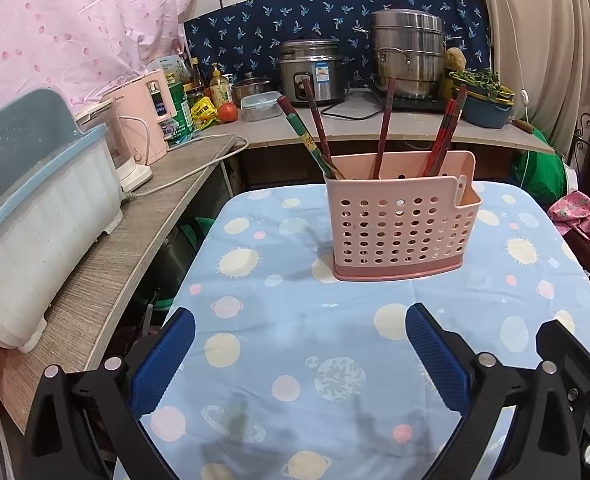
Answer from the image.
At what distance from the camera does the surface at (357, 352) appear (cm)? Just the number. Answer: 25.5
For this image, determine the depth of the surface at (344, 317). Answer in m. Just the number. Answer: 0.290
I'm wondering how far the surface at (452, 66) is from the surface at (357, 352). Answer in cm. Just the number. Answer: 104.9
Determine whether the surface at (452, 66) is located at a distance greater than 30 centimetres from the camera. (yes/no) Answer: Yes.
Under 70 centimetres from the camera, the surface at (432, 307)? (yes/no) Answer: Yes.
